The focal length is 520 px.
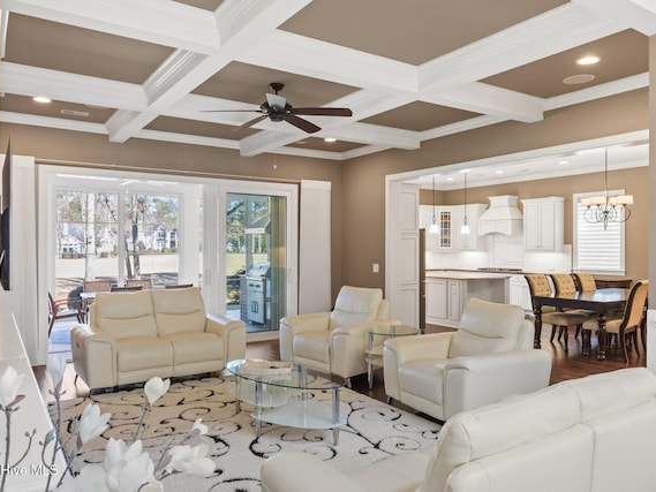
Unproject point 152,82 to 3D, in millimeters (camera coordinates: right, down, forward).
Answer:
(-1524, -1423, 4501)

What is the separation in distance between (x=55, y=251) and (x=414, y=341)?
519cm

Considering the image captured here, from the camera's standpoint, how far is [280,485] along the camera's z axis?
6.15 feet

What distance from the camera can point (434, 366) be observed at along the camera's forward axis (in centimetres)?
397

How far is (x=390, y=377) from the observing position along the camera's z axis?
4.30 metres

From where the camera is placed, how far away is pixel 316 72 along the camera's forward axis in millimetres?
3835

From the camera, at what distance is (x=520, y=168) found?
31.4ft

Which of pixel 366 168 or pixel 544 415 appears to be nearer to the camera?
pixel 544 415

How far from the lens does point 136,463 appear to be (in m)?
0.58

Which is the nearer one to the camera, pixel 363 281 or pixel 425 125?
pixel 425 125

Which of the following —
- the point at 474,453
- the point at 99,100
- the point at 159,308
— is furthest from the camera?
the point at 159,308

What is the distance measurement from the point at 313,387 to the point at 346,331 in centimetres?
139

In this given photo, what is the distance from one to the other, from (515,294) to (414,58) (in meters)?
6.77

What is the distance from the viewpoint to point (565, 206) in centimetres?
972

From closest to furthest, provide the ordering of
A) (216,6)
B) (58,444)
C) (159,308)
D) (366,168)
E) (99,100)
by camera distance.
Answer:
(58,444) → (216,6) → (99,100) → (159,308) → (366,168)

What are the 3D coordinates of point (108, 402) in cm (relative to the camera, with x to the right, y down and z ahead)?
(-189, 135, 446)

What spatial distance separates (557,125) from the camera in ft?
16.8

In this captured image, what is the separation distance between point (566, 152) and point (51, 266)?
19.5 feet

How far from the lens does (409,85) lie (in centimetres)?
433

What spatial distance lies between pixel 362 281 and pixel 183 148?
124 inches

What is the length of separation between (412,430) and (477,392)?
592 millimetres

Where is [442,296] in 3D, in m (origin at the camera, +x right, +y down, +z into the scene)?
(1.96, 0.87, 8.95)

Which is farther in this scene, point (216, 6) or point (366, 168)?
point (366, 168)
